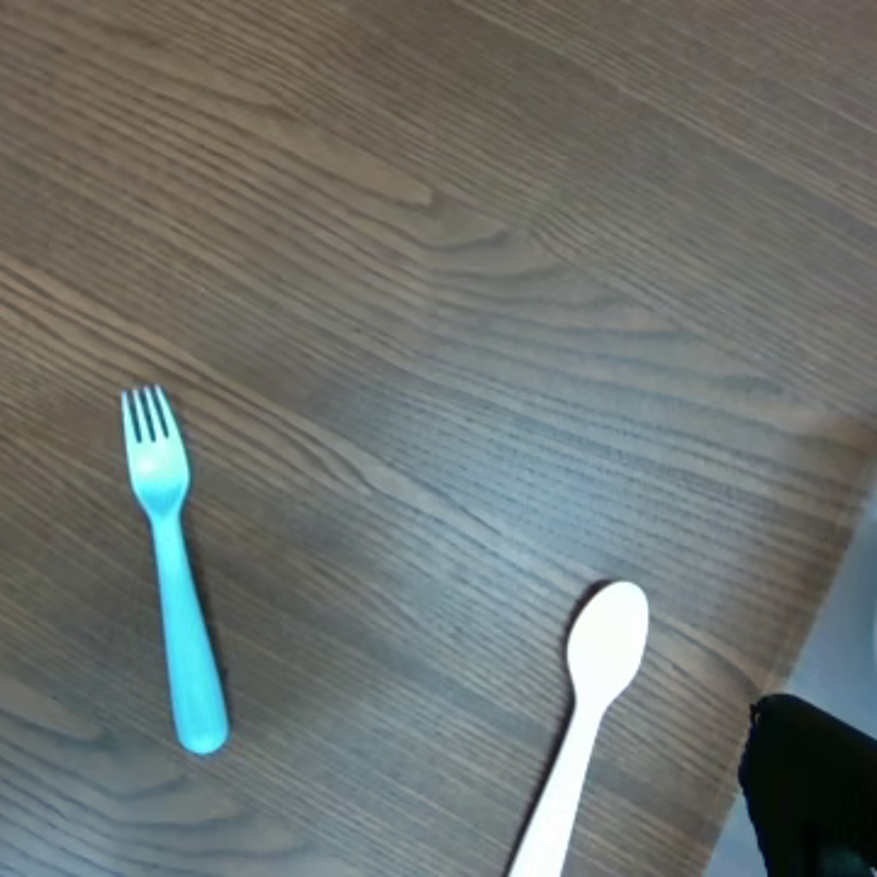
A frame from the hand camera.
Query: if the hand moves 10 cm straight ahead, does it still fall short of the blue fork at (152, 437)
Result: Yes
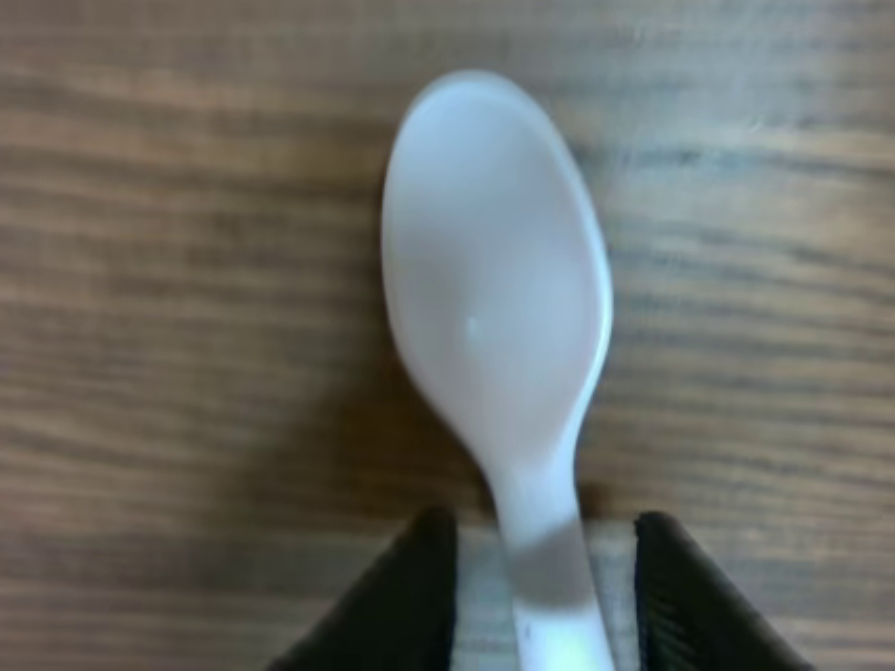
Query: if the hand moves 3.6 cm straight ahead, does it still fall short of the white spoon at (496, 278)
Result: No
